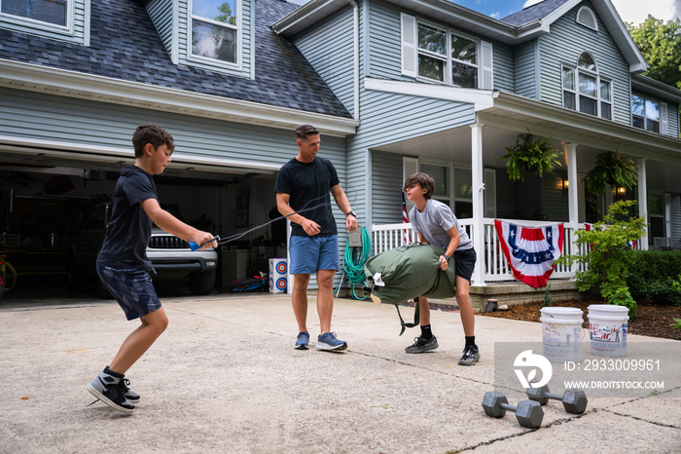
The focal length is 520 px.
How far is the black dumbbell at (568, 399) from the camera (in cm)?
269.1
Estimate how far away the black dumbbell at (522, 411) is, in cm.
250.1
